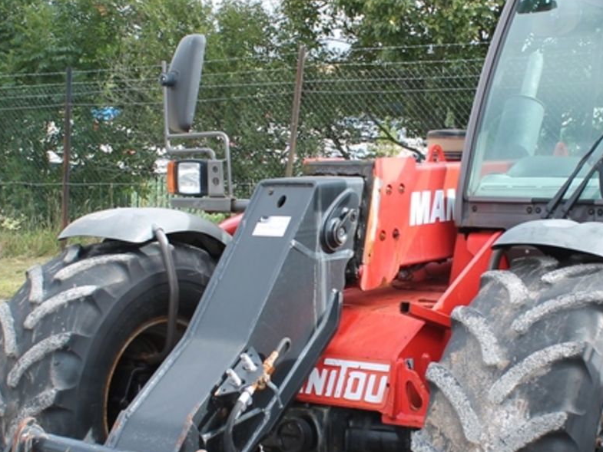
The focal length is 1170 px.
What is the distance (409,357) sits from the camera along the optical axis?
3.97 metres

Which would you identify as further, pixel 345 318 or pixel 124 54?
pixel 124 54

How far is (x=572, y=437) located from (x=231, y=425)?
3.47 feet

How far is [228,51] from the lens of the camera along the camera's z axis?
1588cm

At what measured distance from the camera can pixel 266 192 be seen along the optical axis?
4181mm

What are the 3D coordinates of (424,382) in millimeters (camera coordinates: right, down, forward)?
(420, 536, 3968)

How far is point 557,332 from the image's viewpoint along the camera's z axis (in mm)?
3336

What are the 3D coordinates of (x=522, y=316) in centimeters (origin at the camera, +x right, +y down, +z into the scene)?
(65, 27, 339)

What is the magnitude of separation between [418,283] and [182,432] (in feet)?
5.21

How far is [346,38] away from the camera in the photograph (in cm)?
1470

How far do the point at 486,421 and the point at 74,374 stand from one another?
1521mm

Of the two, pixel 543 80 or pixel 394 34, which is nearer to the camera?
pixel 543 80

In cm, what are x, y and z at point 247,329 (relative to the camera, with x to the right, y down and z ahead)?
(-17, 34, 379)

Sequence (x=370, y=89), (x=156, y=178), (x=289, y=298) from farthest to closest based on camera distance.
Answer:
1. (x=156, y=178)
2. (x=370, y=89)
3. (x=289, y=298)

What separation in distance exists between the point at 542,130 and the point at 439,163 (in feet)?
1.62

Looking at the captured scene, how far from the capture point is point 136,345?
14.8 ft

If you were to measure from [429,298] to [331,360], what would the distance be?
59 centimetres

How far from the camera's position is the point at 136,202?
14728 mm

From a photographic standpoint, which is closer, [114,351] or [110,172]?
[114,351]

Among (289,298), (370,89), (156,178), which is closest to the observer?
(289,298)

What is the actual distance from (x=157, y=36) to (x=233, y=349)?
13.3 meters

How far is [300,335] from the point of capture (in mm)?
3912

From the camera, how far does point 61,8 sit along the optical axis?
739 inches
